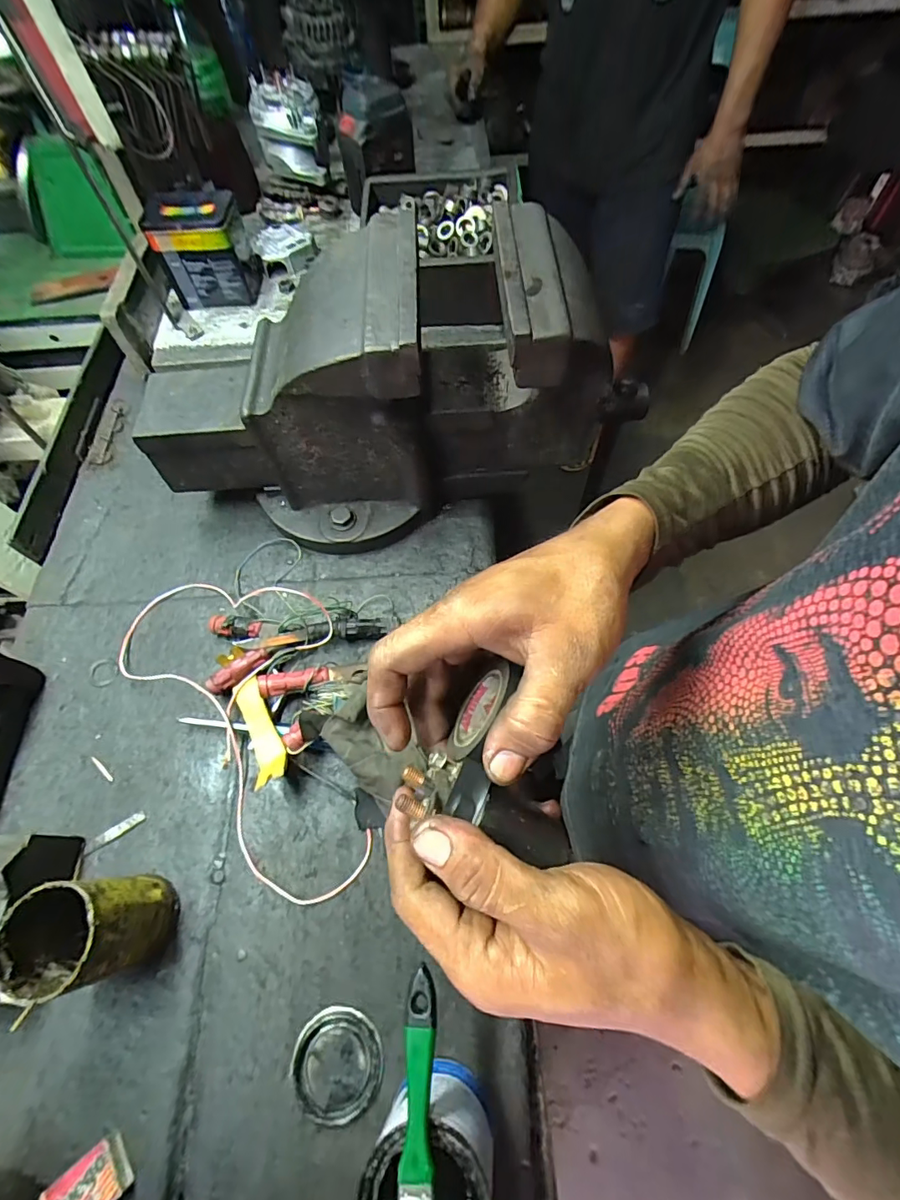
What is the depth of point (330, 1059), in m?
0.41
